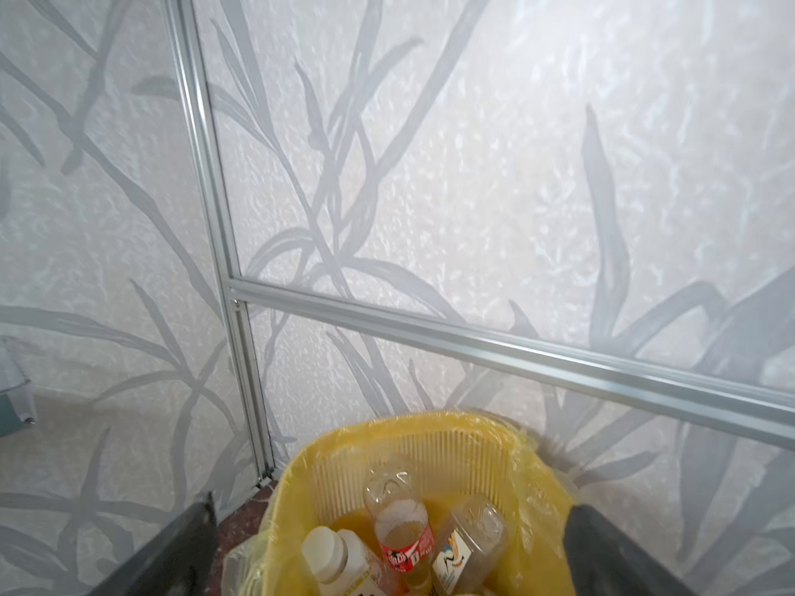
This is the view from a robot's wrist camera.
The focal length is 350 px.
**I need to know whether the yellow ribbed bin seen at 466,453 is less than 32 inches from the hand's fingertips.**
Yep

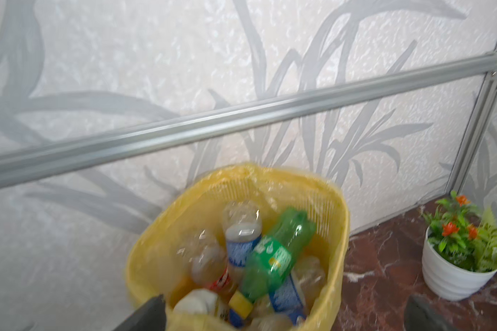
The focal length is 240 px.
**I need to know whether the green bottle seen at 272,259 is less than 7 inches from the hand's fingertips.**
Nope

